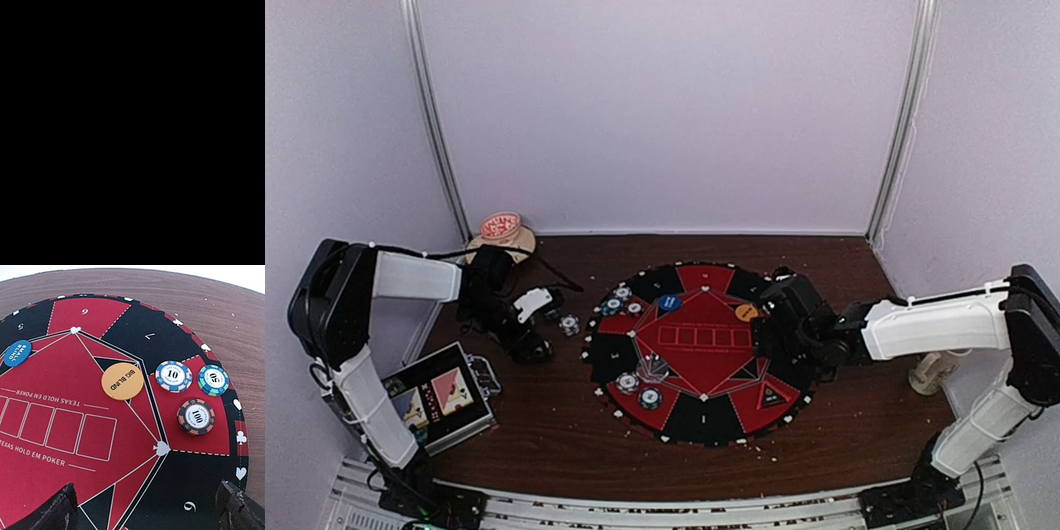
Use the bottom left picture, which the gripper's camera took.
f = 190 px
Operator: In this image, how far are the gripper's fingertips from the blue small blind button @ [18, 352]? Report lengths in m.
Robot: 0.258
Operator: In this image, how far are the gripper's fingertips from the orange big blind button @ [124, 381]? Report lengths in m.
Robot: 0.142
